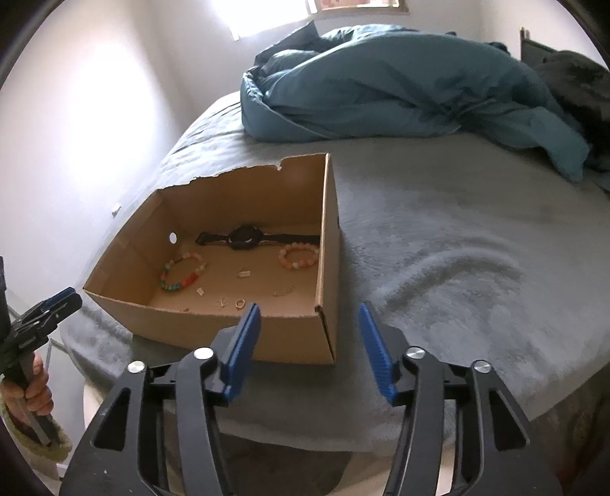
Tell me which of point (474, 237) and point (251, 448) is more distant from the lens.
=> point (474, 237)
the camera and point (396, 399) more than 3.9 inches apart? Write 1 for yes and 0 for no.
=> 0
Work out how far point (251, 151) is from the camera's viewpoint. [inches]
=> 24.0
Along the viewing direction, how far away is point (256, 226) in inches?
=> 14.5
Let me know the depth of point (457, 86). [inches]
=> 15.5
Camera-to-point (238, 219) range in inches?
=> 14.3
